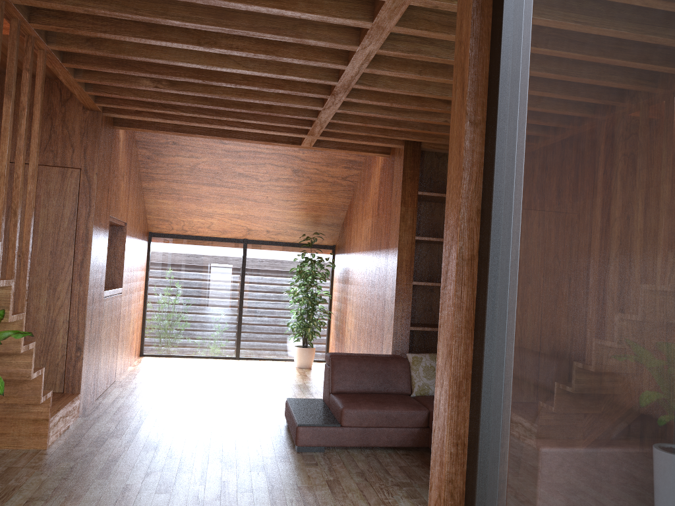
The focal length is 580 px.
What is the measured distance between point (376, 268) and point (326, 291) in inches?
76.7

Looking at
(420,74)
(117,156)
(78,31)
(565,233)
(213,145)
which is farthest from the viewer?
(213,145)

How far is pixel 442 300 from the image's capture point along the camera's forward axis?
1.50 metres

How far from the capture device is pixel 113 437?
3900 mm

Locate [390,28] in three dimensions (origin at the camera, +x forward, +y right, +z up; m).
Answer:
(2.61, 0.19, 1.02)

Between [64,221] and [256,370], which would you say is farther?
[256,370]

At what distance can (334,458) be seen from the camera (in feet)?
12.3

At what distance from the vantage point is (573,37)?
3.72ft

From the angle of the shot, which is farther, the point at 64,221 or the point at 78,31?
the point at 64,221

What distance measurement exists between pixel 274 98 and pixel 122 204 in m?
2.33

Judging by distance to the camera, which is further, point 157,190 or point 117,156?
point 157,190

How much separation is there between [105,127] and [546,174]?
4.16 m

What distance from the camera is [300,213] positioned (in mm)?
7157

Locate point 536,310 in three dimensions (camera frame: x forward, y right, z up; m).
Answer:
(1.20, 0.39, -0.11)

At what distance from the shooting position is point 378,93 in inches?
146

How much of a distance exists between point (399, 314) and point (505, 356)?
3.54m

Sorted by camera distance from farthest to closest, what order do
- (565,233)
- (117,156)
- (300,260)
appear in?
1. (300,260)
2. (117,156)
3. (565,233)

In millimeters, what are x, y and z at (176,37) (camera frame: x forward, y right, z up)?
(2940, -856, 1100)

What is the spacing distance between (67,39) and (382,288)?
3155 millimetres

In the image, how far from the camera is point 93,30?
2862 mm

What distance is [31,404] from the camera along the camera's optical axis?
141 inches

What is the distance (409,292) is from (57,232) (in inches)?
109

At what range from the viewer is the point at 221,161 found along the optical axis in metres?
6.30
